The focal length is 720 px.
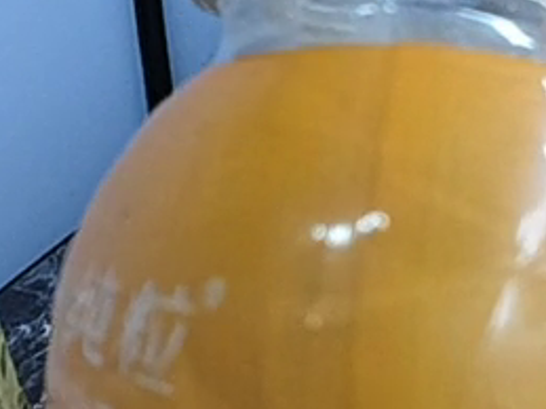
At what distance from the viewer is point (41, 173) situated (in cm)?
86.2

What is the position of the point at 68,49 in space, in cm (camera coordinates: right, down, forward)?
(-26.2, -19.5, 88.4)

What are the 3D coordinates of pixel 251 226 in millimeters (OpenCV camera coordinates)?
(-1, 2, 52)

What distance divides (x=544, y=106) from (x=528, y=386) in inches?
0.86

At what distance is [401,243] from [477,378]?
0.010 metres

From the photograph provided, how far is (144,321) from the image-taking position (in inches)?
2.13

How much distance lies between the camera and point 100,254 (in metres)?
0.061

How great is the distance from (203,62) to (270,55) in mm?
990

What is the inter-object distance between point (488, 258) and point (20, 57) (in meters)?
0.841

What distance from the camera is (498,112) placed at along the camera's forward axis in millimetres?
52

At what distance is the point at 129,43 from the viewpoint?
100.1 centimetres

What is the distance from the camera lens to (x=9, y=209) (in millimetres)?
820

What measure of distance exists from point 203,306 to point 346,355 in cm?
1.1

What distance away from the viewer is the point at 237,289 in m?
0.051

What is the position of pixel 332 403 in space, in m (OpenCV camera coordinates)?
(0.004, 0.013, 0.047)

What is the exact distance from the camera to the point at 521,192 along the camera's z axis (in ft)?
0.163

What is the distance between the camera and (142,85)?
3.413ft

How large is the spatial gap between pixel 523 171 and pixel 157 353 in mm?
30
